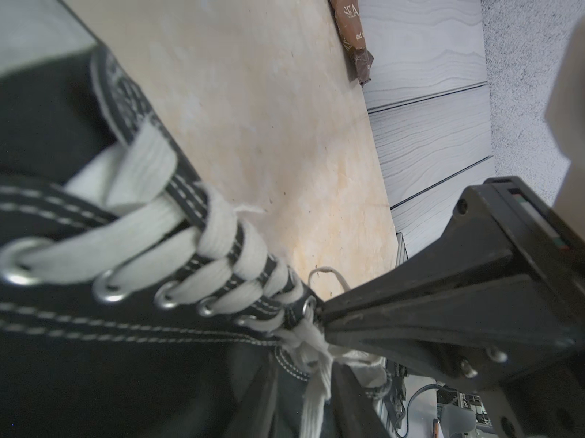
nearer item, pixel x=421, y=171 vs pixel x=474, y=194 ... pixel x=474, y=194
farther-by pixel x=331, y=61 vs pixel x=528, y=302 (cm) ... 26.3
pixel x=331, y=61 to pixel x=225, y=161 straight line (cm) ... 27.6
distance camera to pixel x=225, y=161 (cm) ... 13.9
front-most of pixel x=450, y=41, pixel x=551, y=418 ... pixel x=551, y=418
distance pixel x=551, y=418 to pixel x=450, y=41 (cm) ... 55.6
